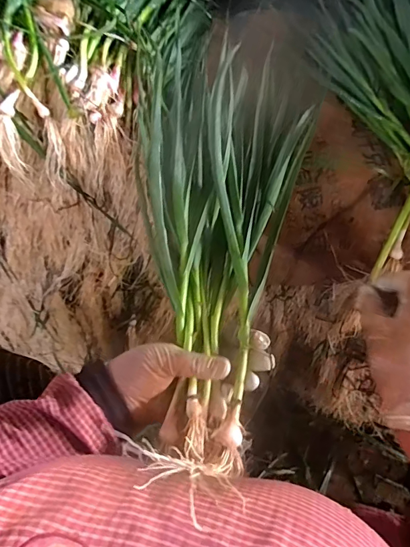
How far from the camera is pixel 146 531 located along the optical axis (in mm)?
238

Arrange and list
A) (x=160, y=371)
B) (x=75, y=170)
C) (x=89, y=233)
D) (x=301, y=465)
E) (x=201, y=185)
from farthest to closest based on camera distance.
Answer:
(x=301, y=465), (x=89, y=233), (x=75, y=170), (x=201, y=185), (x=160, y=371)

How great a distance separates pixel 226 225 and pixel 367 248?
177 millimetres

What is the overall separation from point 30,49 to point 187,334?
38.6cm

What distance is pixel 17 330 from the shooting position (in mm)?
763

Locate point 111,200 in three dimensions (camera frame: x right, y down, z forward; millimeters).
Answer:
(-118, -92, 524)

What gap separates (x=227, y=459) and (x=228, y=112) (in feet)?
1.17

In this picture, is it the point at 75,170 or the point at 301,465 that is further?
the point at 301,465

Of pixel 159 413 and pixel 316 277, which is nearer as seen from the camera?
pixel 159 413

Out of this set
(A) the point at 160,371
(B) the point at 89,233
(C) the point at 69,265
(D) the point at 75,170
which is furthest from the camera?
(C) the point at 69,265

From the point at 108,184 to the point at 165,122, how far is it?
107mm

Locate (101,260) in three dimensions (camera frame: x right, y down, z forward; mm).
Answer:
(-149, -19, 597)

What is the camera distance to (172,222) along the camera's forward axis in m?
0.41

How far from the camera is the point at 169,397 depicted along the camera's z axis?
0.37 meters

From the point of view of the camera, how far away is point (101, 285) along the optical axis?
24.12 inches

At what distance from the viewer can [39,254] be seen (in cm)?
63.8

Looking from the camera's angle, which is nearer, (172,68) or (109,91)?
(109,91)

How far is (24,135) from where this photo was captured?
0.48 m

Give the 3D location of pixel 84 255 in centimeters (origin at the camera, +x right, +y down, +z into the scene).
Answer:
(-18.1, -2.7, 61.8)

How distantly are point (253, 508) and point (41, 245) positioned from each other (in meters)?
0.50

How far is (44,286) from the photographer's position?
0.69 m

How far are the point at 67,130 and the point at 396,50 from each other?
42.5 cm

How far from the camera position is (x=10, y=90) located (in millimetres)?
474
